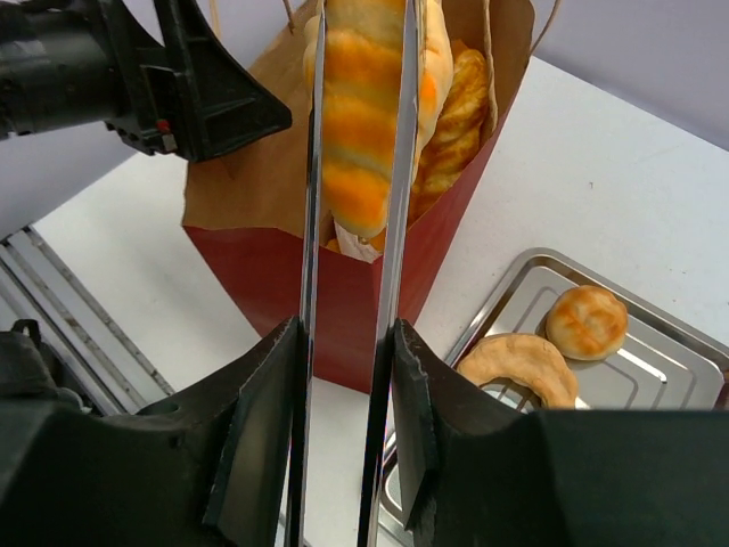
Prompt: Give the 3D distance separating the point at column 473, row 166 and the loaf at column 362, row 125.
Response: 133 millimetres

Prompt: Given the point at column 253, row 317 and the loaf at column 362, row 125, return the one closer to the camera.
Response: the loaf at column 362, row 125

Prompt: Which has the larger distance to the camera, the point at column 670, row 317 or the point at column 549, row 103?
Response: the point at column 549, row 103

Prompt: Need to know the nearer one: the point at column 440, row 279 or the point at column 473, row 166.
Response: the point at column 473, row 166

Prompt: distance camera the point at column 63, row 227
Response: 581 millimetres

